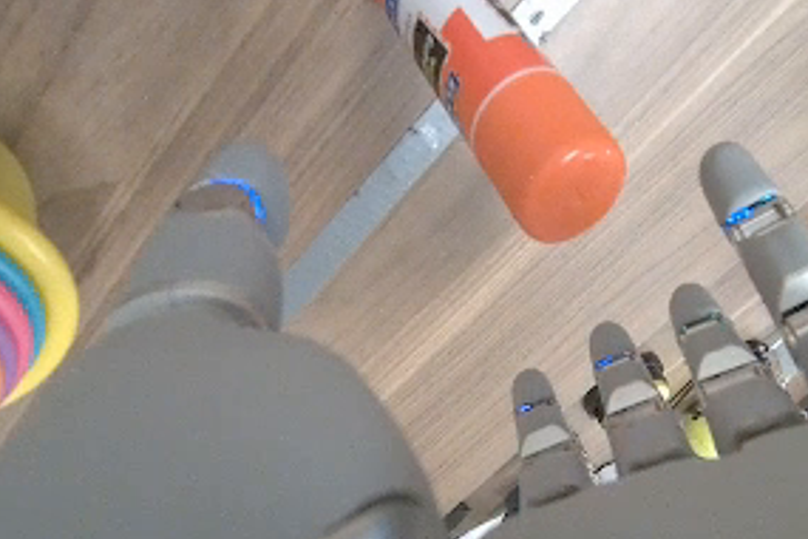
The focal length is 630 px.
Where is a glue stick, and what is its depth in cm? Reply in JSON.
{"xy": [540, 140], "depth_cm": 12.9}
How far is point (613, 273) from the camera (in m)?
0.369
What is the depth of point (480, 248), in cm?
29.9
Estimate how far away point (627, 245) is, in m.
0.356
